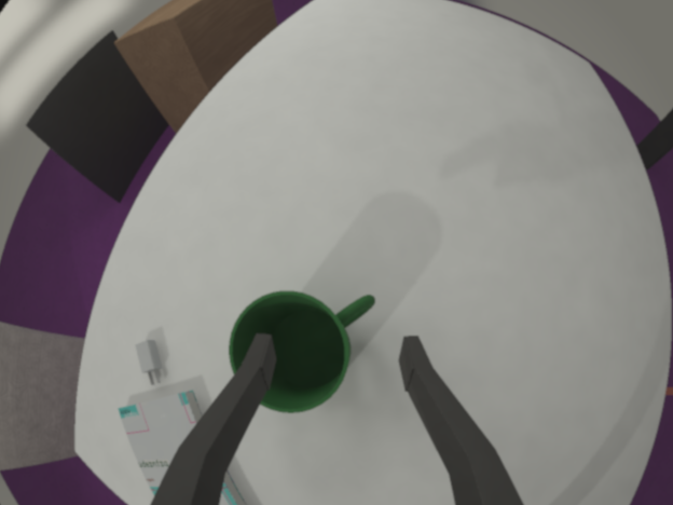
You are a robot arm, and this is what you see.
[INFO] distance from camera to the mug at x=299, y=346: 26.9 cm
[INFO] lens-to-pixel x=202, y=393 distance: 25.9 cm
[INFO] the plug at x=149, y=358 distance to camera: 25.8 cm
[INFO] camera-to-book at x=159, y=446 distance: 21.7 cm
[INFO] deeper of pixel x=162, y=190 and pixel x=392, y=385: pixel x=162, y=190
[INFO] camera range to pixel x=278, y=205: 33.3 cm
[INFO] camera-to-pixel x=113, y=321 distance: 29.5 cm
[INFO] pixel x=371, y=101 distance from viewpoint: 39.1 cm
